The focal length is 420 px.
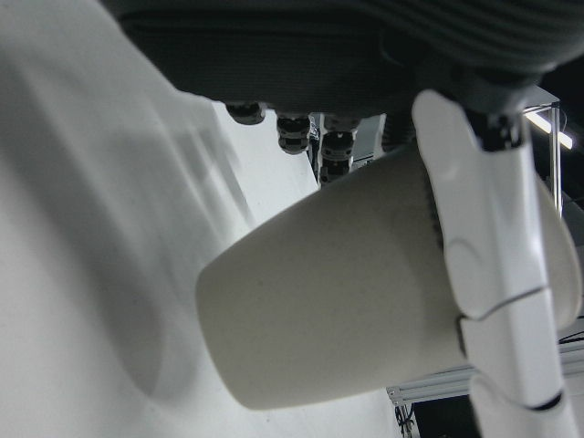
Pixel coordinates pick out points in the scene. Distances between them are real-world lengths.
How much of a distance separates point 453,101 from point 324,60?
0.025 m

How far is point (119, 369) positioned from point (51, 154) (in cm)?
6.8

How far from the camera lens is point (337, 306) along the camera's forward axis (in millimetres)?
110

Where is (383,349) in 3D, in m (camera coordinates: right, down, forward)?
(0.024, 0.035, 0.110)

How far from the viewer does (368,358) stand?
11.2cm

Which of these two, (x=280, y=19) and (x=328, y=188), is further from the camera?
(x=328, y=188)

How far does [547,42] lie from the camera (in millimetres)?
61

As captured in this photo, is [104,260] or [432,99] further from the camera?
[104,260]

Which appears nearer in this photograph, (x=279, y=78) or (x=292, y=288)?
(x=279, y=78)

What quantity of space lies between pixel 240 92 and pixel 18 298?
0.074m

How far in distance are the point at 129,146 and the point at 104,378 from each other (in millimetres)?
87

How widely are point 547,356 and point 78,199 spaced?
0.427 ft

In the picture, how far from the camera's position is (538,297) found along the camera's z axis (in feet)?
0.256

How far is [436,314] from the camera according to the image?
4.14 inches

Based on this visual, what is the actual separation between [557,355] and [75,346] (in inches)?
4.59

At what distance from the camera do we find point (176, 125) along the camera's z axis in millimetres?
212

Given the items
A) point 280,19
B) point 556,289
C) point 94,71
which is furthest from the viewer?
point 94,71

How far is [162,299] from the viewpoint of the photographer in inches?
6.37

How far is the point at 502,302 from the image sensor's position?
0.256ft

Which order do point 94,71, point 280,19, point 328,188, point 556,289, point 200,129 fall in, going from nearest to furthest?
1. point 280,19
2. point 556,289
3. point 328,188
4. point 94,71
5. point 200,129

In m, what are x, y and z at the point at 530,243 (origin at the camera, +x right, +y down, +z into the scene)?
(0.043, 0.005, 0.076)

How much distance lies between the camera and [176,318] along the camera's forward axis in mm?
168

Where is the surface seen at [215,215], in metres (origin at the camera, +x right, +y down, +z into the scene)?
(-0.043, -0.001, 0.232)
